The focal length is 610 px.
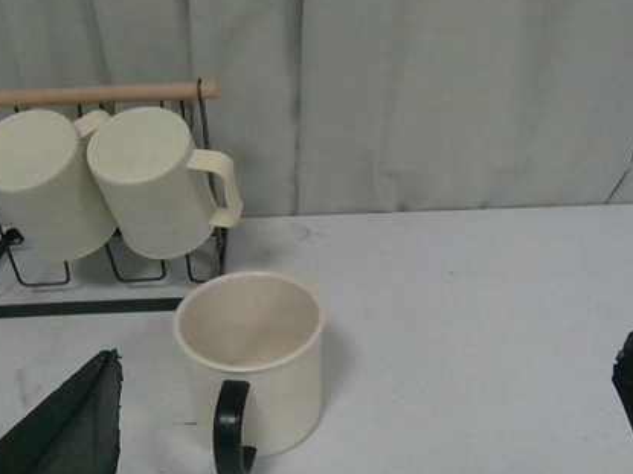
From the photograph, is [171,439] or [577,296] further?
[577,296]

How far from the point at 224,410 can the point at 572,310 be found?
321 mm

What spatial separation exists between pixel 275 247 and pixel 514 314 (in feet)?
0.747

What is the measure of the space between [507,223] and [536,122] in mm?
108

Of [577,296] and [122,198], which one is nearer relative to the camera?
[122,198]

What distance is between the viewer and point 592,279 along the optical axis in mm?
546

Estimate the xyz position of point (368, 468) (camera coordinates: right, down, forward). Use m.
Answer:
(0.032, 0.145, 0.385)

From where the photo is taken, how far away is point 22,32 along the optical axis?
1.608 ft

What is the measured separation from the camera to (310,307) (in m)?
0.392

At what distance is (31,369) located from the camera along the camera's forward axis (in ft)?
1.502

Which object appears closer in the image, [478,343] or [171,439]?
[171,439]

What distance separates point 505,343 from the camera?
1.572 feet

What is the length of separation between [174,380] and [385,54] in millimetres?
319

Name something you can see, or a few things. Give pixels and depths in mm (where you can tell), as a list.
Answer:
- cup [252, 357]
- grey curtain [447, 14]: 504 mm
- black wire rack [57, 95]

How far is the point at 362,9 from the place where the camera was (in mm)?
495

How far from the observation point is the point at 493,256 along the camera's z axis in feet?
1.890

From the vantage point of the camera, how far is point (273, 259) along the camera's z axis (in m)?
0.577

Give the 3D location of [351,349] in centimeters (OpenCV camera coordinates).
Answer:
(2.7, 8.7, 47.3)
